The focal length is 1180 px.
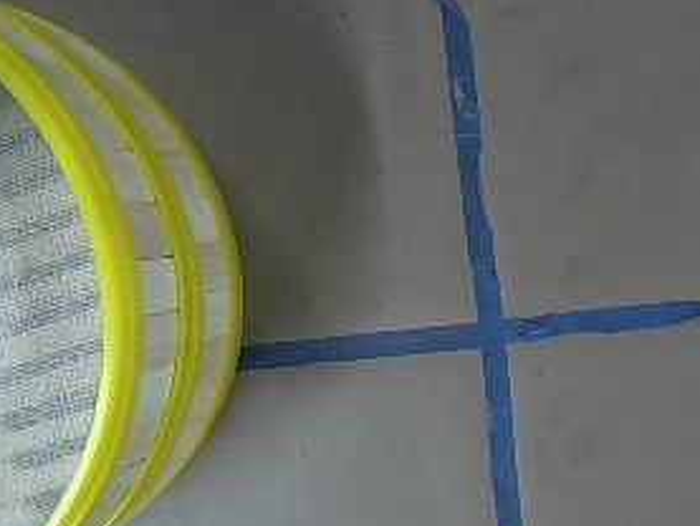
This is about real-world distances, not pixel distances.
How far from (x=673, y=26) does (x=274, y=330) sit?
194 mm

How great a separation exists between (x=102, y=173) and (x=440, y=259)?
0.489ft

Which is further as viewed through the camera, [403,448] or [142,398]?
[403,448]

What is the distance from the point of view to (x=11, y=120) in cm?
39.5

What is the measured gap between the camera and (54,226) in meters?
0.40

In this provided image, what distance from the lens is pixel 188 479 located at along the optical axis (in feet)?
1.59

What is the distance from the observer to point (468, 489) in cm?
46.6

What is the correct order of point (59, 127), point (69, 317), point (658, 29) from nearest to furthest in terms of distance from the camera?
point (59, 127) < point (69, 317) < point (658, 29)

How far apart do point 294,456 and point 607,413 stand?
0.419 ft

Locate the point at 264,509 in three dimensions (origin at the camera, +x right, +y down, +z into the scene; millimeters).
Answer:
(-35, 101, 481)

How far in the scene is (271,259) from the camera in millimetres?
474

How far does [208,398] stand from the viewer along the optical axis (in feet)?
1.49

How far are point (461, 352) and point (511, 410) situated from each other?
1.21 inches

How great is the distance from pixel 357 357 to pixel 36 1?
183 mm

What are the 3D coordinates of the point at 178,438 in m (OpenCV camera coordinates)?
(-0.062, 0.064, 0.433)

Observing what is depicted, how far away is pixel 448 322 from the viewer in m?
0.46

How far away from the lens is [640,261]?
45.0 centimetres

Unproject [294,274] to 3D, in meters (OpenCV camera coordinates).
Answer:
(-0.022, 0.005, 0.473)

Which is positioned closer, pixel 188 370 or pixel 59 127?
pixel 59 127

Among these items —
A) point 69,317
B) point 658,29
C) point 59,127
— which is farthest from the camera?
point 658,29

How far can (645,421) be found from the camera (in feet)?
1.49

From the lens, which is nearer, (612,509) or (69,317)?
(69,317)

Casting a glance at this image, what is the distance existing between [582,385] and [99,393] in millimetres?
192
